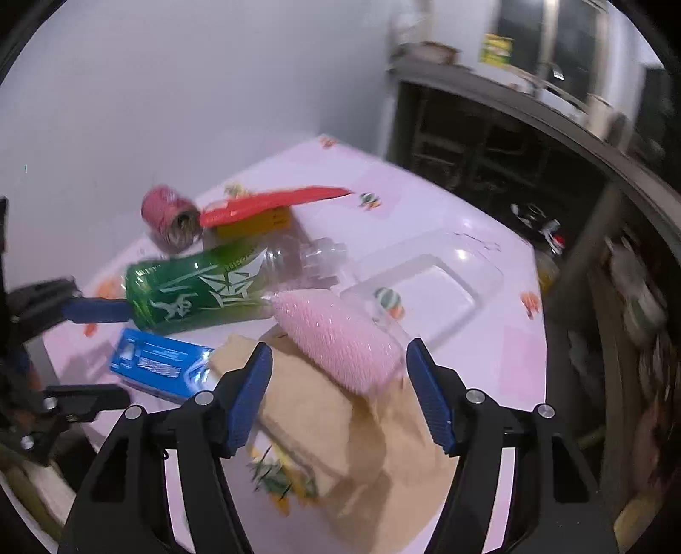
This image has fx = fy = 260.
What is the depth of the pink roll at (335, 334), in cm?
18.1
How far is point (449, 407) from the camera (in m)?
0.070
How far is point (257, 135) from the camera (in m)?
0.493
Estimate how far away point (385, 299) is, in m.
0.286
